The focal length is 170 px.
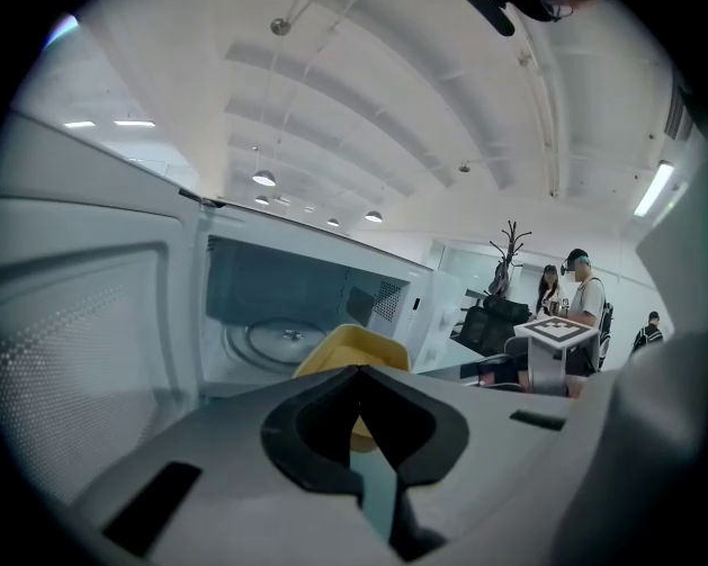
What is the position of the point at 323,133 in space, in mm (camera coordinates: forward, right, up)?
(3294, -737, 3617)

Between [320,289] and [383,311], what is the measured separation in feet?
0.713

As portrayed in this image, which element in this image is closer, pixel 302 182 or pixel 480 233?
pixel 480 233

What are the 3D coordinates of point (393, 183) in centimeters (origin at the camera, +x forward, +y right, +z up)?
(481.0, 122.6, 309.8)

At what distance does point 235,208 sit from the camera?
138mm

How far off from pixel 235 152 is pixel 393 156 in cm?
450.0

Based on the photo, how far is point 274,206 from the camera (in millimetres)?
5339

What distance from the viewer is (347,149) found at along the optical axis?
3745 millimetres

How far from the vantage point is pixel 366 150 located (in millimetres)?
3686

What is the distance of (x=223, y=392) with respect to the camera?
170 mm

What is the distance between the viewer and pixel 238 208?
13.9 cm

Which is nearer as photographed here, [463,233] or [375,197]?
[463,233]

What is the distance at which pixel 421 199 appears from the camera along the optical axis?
15.970 feet

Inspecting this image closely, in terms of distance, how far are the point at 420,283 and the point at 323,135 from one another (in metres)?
4.790

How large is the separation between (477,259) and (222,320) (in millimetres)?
6129

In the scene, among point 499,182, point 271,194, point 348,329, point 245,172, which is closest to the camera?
point 348,329

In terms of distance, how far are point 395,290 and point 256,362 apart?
0.262 m

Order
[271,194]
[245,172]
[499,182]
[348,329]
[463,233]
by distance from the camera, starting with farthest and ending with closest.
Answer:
[271,194], [245,172], [463,233], [499,182], [348,329]

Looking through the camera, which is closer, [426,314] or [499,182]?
[426,314]

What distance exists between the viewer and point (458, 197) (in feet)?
13.137

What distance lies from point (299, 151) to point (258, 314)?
5156 mm

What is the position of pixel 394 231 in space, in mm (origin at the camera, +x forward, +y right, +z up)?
(5546, 1369, 1757)

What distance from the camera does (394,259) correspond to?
0.246m
